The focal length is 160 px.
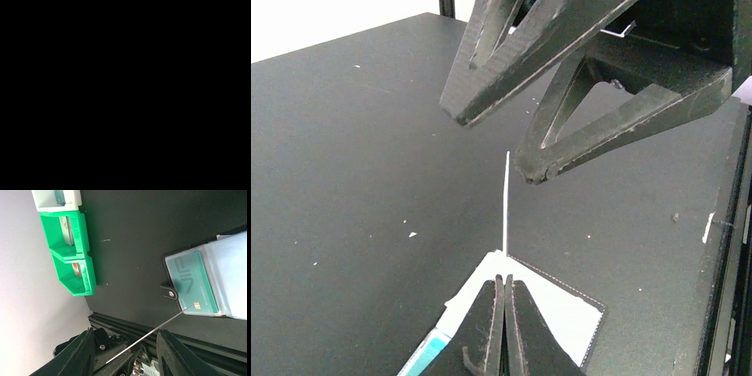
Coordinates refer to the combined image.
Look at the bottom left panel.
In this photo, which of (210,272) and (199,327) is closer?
(210,272)

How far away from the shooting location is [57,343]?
65.4 centimetres

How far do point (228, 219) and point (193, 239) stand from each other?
0.043 metres

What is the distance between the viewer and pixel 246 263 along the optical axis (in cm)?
16.0

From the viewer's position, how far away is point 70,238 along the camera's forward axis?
19.28 inches

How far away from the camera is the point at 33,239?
0.622 meters

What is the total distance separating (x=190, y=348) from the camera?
282 millimetres

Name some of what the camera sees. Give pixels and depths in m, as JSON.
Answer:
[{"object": "teal card", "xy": [193, 284], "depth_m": 0.217}]

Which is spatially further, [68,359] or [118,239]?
[118,239]

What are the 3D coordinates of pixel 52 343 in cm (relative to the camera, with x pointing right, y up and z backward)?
(-29.8, -25.4, -64.3)

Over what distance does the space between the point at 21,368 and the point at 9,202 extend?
2.079 feet

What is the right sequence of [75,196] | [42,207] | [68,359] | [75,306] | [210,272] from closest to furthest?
[68,359], [210,272], [75,196], [42,207], [75,306]

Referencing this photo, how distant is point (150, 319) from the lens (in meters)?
0.345

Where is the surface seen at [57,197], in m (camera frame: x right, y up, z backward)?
(-0.198, 0.257, -0.460)

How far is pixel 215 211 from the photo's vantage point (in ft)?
0.567

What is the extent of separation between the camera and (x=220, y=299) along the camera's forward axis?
0.196 m

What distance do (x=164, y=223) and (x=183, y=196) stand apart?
42mm

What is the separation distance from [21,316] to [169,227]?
62.1cm
